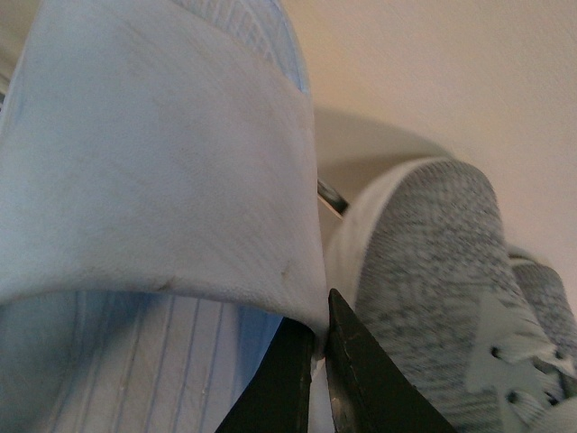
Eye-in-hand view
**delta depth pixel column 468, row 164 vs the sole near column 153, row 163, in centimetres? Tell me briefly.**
By about 11.7 centimetres.

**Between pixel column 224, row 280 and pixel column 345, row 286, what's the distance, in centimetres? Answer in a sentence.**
I'd say 9.6 centimetres.

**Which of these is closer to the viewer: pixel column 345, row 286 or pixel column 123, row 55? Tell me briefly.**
Pixel column 123, row 55, it seems.

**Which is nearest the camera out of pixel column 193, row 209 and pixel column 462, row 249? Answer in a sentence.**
Pixel column 193, row 209 is nearer the lens.

